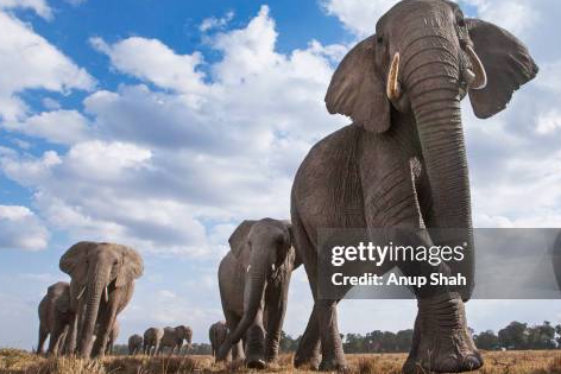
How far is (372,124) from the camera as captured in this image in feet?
24.1

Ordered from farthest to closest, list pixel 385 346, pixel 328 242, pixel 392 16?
pixel 385 346 → pixel 328 242 → pixel 392 16

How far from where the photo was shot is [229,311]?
16.3 meters

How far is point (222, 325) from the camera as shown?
3275 cm

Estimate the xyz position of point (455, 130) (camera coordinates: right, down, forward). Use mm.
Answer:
(1920, -627, 6462)

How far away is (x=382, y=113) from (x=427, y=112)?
0.83m

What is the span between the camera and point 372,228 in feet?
23.7

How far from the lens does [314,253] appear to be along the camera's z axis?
31.7 feet

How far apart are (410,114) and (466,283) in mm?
2144

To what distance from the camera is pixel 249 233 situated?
482 inches

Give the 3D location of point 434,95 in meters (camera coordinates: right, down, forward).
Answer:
(1.71, -1.02, 6.53)

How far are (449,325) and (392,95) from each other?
106 inches

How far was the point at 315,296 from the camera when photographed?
371 inches

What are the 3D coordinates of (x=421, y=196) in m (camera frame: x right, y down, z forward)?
(1.80, 0.12, 7.52)

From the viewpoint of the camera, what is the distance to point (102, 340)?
15.2 meters

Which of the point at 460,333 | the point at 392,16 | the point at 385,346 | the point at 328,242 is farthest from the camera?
the point at 385,346

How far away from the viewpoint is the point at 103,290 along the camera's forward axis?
629 inches

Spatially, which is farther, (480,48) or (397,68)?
(480,48)

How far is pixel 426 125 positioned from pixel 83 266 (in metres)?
12.8

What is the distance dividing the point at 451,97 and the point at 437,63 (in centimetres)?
43

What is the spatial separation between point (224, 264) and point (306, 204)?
8.79m

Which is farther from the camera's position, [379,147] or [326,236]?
[326,236]

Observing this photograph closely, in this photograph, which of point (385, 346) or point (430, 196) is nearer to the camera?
point (430, 196)
